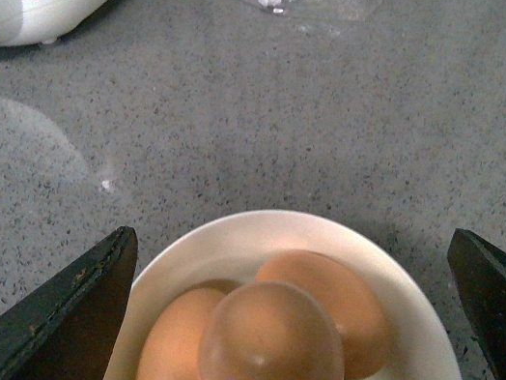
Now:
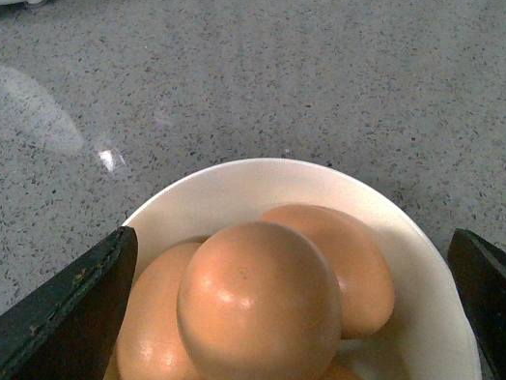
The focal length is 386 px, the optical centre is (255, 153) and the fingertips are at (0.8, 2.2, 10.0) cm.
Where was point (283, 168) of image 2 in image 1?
[286, 220]
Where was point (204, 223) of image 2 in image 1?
[211, 270]
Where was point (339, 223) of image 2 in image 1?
[339, 273]
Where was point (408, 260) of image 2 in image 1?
[402, 305]
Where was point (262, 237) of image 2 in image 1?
[273, 301]
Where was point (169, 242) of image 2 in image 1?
[178, 289]
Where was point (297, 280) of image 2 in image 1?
[306, 343]
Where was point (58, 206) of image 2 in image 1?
[73, 246]
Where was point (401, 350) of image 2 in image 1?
out of view
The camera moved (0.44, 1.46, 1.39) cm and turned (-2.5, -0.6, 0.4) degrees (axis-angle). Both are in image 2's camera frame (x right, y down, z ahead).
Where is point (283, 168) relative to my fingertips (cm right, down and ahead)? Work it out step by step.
In image 1: (286, 220)
Lens distortion: small
Corrected for the turn = (286, 220) rotated by (2.5, 0.6, -0.4) degrees = (290, 203)
Parallax in y = 203 − 168 = 35 px
Pixels from centre = 203 − 153 = 50 px
Depth = (focal length × move down − pixels from centre × move ahead) ÷ parallax = (386 × 1.46 − 50 × 1.39) ÷ 35 = (563.56 − 69.5) ÷ 35 = 494.06 ÷ 35 = 14.1 cm
Right of the camera = (x − centre x) × depth ÷ focal length = (283 − 255) × 14.1 ÷ 386 = 1.0 cm
Down from the camera = (y − centre y) × depth ÷ focal length = (168 − 153) × 14.1 ÷ 386 = 0.5 cm
Offset = (right, down, depth) − fingertips = (1.0, 0.5, 14.1) − (0.8, 2.2, 10.0) = (0.2, -1.7, 4.1) cm
Between the fingers? no
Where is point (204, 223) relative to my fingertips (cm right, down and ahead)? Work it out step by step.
In image 1: (211, 270)
Lens distortion: small
Corrected for the turn = (211, 270) rotated by (2.5, 0.6, -0.4) degrees = (216, 252)
Parallax in y = 252 − 223 = 29 px
Pixels from centre = 252 − 153 = 99 px
Depth = (focal length × move down − pixels from centre × move ahead) ÷ parallax = (386 × 1.46 − 99 × 1.39) ÷ 29 = (563.56 − 137.61) ÷ 29 = 425.95 ÷ 29 = 14.7 cm
Right of the camera = (x − centre x) × depth ÷ focal length = (204 − 255) × 14.7 ÷ 386 = -1.9 cm
Down from the camera = (y − centre y) × depth ÷ focal length = (223 − 153) × 14.7 ÷ 386 = 2.7 cm
Offset = (right, down, depth) − fingertips = (-1.9, 2.7, 14.7) − (0.8, 2.2, 10.0) = (-2.7, 0.5, 4.7) cm
Between the fingers? no
